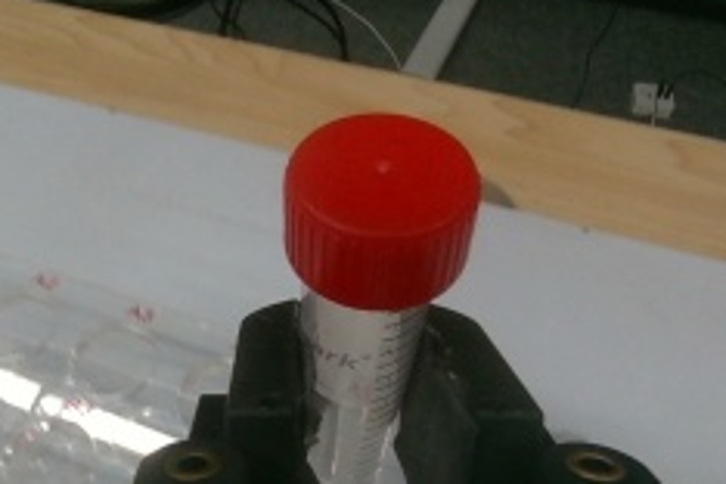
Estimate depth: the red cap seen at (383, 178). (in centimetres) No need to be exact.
6
